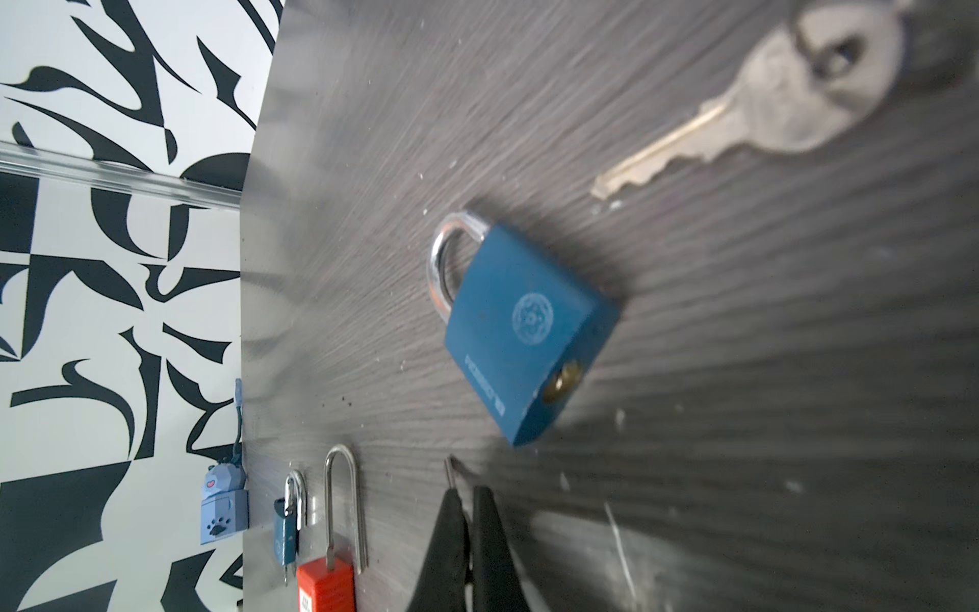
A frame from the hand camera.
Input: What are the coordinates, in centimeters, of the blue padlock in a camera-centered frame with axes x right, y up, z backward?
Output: (1.2, -0.4, -7.3)
